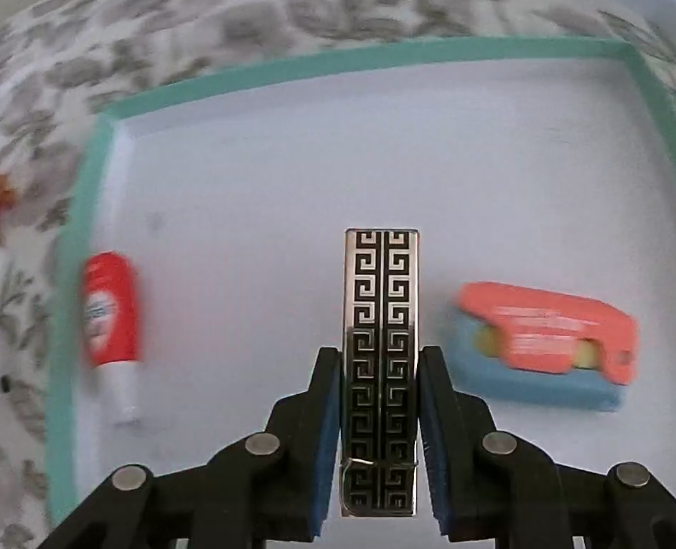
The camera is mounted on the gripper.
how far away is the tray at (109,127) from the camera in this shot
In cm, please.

21.5 centimeters

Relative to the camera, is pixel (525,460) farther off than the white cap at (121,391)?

No

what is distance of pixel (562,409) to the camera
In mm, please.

152 millimeters

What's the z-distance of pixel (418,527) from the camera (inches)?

5.8 inches

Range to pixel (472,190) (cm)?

19.0 centimeters

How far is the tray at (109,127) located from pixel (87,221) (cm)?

5.8 centimeters

